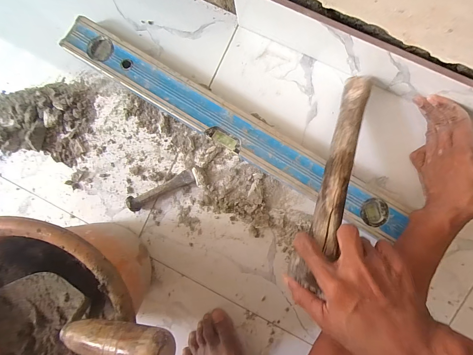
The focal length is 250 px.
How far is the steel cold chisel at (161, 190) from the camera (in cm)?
40.5
